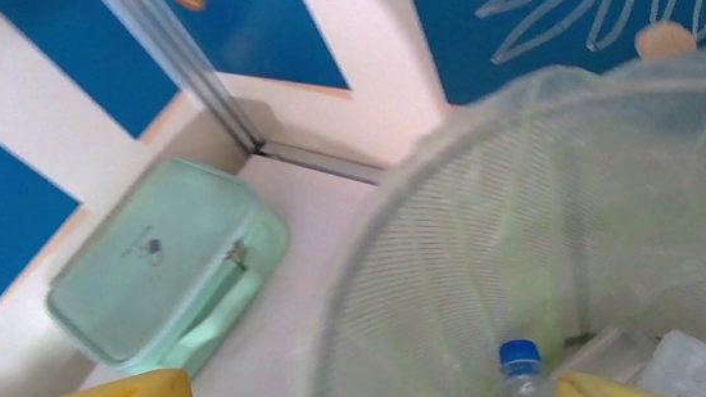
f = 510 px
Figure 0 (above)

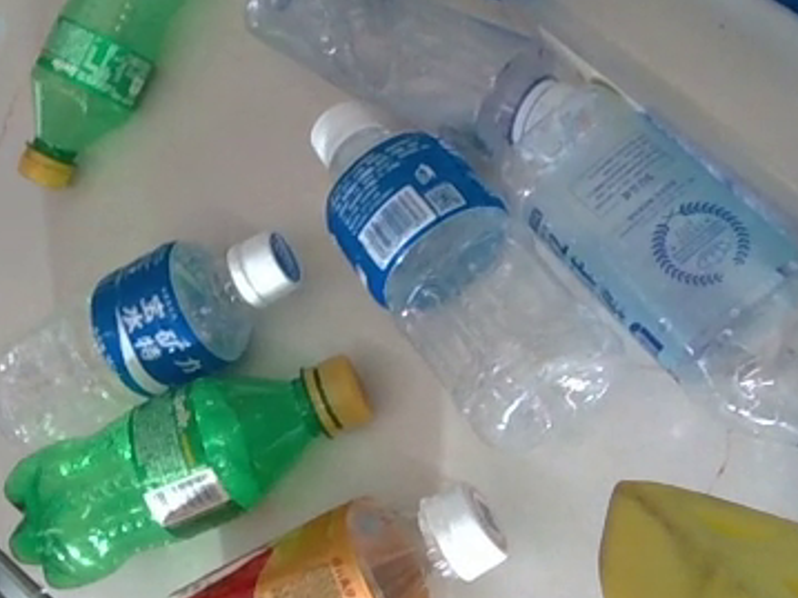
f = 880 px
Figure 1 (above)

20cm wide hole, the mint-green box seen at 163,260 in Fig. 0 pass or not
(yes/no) No
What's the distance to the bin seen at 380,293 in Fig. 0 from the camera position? 24.8cm
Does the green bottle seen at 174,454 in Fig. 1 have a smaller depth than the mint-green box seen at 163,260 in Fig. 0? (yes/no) Yes
